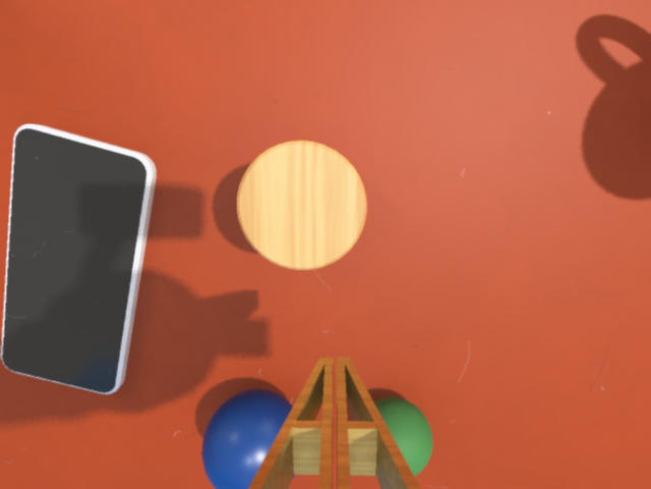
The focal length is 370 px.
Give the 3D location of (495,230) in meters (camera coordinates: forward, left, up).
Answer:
(0.205, -0.095, 0.008)

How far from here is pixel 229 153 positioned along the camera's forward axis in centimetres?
19.7

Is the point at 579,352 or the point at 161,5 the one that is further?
the point at 579,352

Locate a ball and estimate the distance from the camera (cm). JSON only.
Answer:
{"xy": [242, 436], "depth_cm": 18.6}

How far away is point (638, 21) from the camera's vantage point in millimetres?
178

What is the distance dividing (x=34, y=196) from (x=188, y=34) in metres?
0.12

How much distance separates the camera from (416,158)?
7.72 inches

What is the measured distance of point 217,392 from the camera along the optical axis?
0.23 meters

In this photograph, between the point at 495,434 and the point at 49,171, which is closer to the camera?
the point at 49,171

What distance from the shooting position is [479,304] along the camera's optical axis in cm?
21.6

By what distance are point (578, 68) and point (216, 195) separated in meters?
0.20

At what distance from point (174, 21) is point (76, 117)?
0.07 meters

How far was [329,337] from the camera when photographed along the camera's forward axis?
0.733ft

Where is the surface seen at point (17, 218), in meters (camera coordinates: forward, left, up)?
(0.200, 0.167, 0.014)

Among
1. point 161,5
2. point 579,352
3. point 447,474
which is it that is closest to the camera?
point 161,5

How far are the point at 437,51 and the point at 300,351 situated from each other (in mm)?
182

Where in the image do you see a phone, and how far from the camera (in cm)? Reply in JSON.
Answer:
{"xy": [73, 257], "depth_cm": 20.5}

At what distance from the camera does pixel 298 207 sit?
13.5 cm

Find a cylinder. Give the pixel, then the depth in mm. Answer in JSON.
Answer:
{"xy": [301, 205], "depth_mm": 135}

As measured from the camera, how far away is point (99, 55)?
0.611ft
